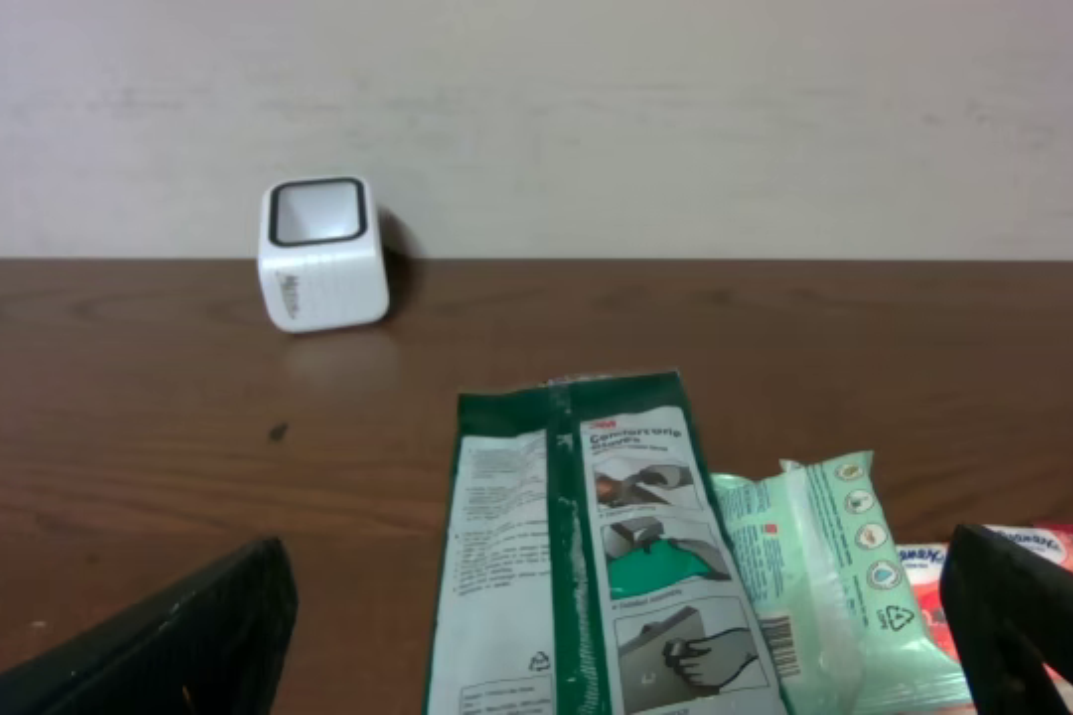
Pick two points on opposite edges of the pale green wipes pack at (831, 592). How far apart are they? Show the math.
True size ≈ 5.8 cm
Edges: (759, 618), (901, 567)
Size in pixels = √((901 - 759)² + (618 - 567)²) = 151 px
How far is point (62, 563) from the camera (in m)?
0.30
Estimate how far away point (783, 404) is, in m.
0.42
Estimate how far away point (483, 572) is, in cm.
28.3
